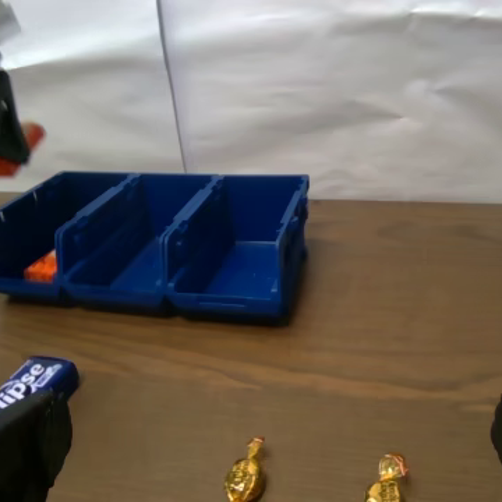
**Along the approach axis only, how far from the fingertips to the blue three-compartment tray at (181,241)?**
Looks like 28 cm.

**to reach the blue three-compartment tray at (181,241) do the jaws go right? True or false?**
False

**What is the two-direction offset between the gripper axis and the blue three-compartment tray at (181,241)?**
You'd move 9 cm to the left and 10 cm down.

